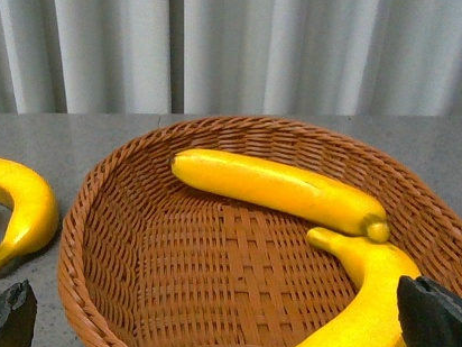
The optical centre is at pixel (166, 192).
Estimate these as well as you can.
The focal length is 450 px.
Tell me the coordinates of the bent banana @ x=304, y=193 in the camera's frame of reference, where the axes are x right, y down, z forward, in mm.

(111, 1, 360)

